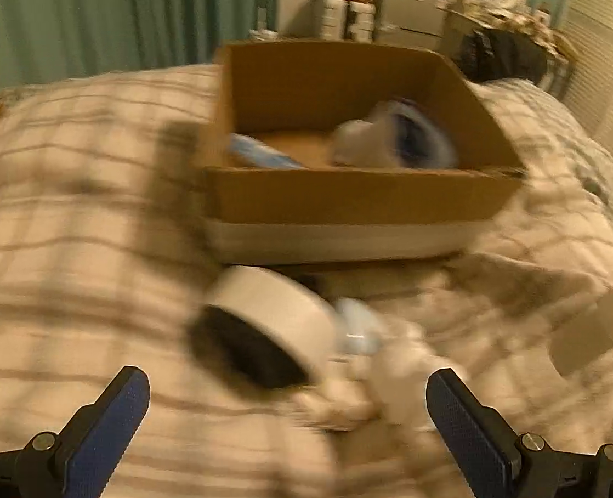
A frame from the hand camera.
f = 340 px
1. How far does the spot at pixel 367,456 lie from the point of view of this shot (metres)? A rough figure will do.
About 0.17 m.
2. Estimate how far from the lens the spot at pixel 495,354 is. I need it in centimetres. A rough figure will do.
19 cm.
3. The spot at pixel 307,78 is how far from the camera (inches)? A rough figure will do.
12 in, roughly.
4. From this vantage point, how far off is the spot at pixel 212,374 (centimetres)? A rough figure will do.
18 cm from the camera.
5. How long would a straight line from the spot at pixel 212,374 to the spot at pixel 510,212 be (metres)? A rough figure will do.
It's about 0.31 m.
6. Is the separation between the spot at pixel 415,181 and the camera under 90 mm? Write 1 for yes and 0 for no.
0
